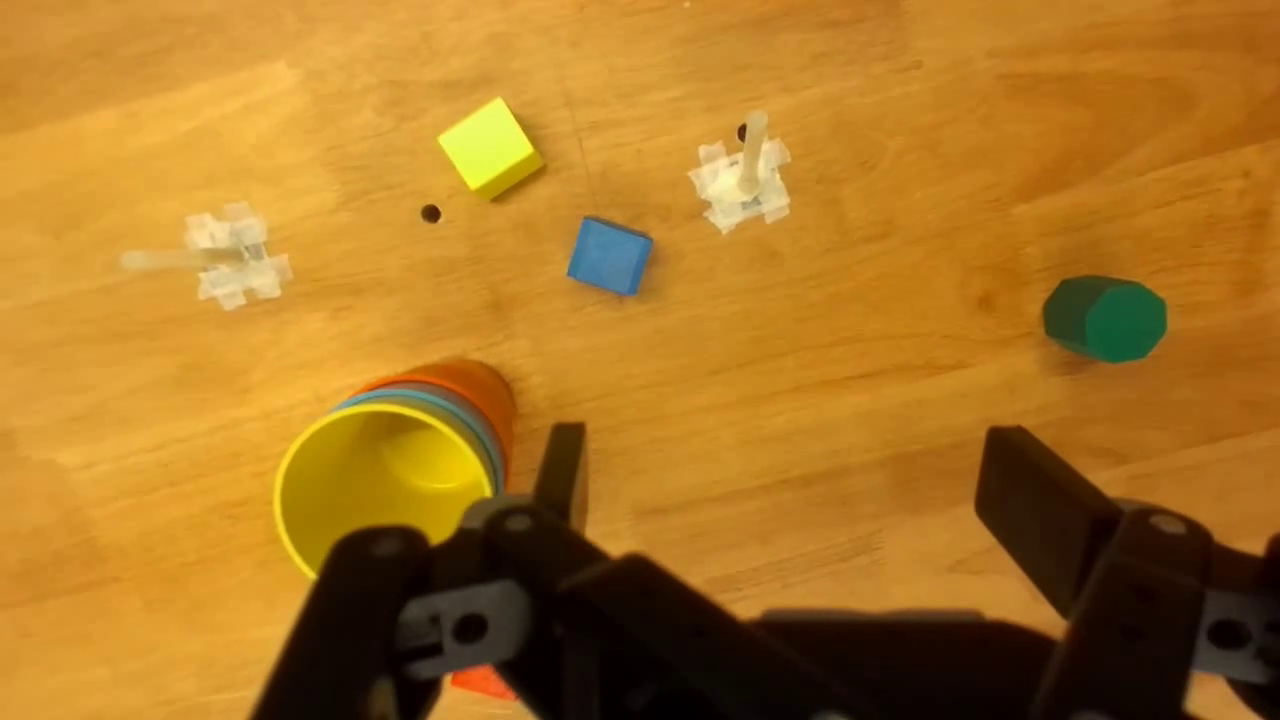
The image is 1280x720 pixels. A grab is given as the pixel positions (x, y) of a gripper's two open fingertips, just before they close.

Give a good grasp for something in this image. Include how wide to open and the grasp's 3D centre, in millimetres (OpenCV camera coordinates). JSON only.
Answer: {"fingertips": [[144, 231], [184, 294]], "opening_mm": 28, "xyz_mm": [-194, -41, 297]}

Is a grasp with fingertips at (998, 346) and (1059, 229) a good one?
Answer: No

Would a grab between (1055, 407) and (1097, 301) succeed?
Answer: No

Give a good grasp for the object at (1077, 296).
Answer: [[1066, 370], [1109, 255]]

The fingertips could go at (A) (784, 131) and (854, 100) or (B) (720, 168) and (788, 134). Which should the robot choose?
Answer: B

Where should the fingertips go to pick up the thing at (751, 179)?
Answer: [[716, 146], [780, 153]]

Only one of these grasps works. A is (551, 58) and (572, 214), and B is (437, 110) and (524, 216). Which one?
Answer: B

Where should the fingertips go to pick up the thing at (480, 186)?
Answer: [[449, 184], [546, 120]]

